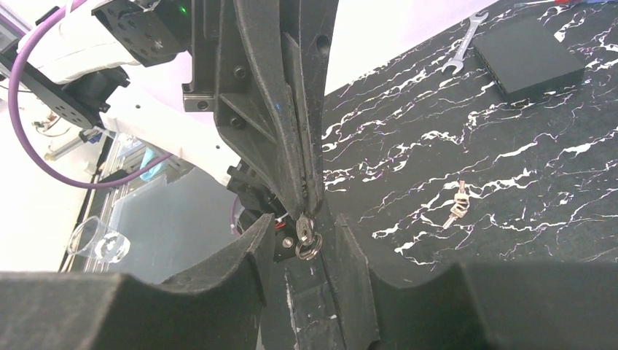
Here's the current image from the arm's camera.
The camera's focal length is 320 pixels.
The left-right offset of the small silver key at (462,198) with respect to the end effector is 22.4 cm right.
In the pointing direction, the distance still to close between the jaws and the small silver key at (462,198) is 17.5 cm.
